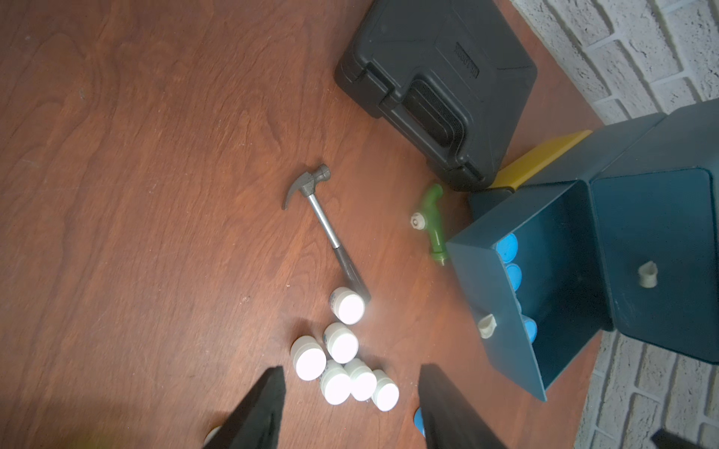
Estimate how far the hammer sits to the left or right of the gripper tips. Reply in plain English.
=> 51mm left, approximately.
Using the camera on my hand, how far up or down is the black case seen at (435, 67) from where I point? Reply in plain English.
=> Estimate: 113mm up.
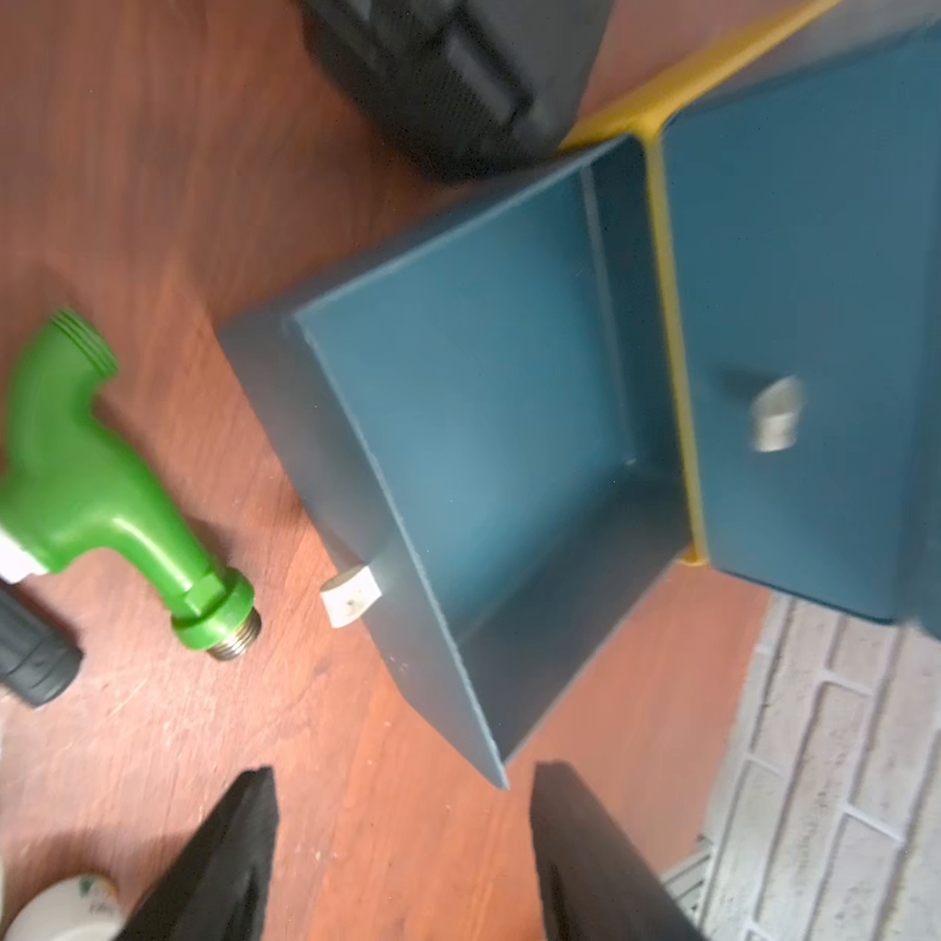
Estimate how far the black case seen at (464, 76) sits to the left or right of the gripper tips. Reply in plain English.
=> 15mm right, approximately.
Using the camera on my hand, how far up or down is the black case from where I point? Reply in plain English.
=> Estimate: 116mm up.
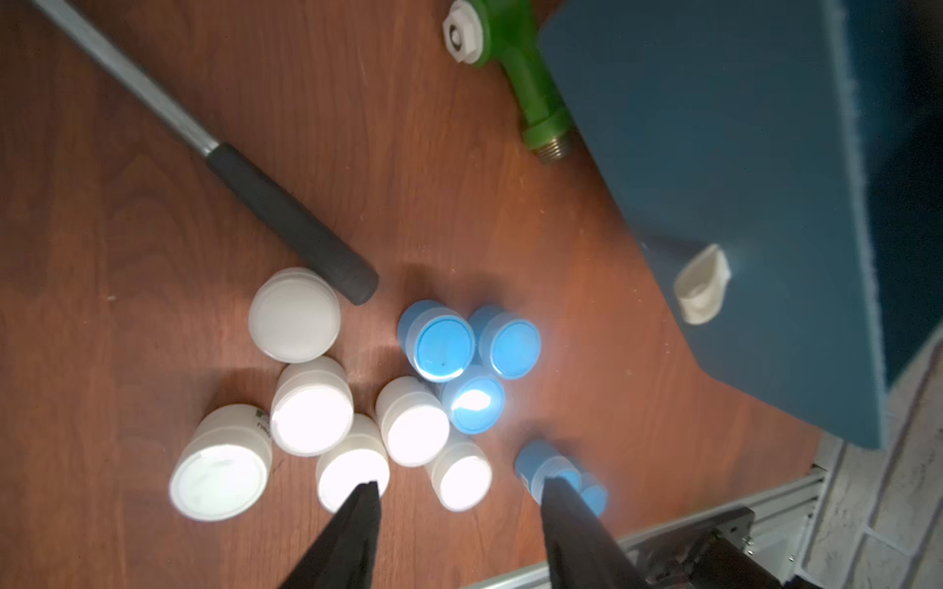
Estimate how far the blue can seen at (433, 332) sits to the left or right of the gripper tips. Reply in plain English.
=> 15mm left, approximately.
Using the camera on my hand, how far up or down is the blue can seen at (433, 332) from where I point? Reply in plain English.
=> Estimate: 5mm up.
